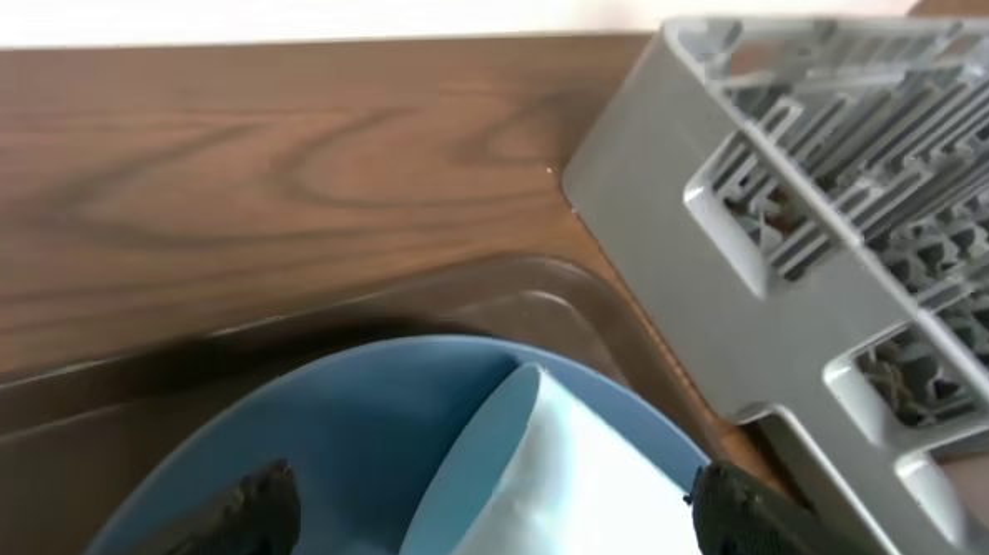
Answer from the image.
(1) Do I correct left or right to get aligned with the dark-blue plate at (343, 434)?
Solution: Left.
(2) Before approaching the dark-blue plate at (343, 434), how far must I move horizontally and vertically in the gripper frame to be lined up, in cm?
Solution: Left 4.9 cm, down 4.5 cm.
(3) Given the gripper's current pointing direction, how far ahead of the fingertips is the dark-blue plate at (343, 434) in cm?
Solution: ~6.8 cm.
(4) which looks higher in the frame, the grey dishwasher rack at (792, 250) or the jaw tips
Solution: The grey dishwasher rack at (792, 250).
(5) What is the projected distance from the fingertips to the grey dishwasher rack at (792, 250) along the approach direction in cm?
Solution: ~13.3 cm.
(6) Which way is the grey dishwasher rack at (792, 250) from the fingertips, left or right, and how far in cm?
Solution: Right 12.0 cm.
